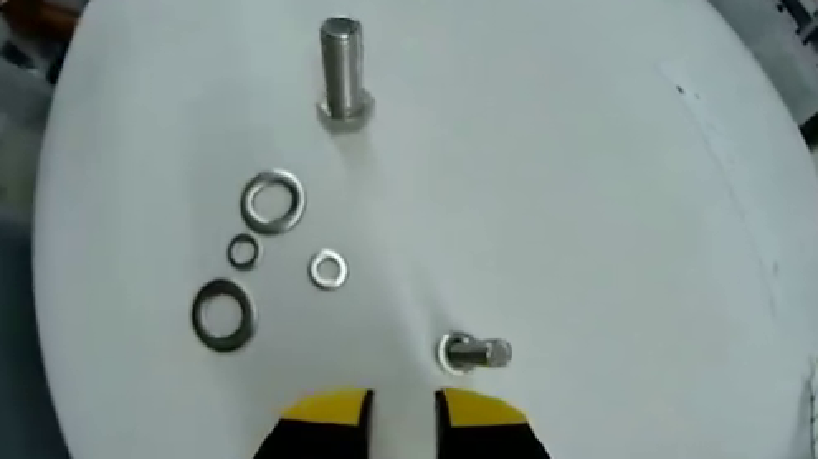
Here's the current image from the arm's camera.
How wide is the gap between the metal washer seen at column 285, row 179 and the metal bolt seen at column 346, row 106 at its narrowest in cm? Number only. 3
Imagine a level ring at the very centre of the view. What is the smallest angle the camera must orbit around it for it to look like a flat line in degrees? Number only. 70
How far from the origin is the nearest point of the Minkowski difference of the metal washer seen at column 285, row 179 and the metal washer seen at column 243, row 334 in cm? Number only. 3
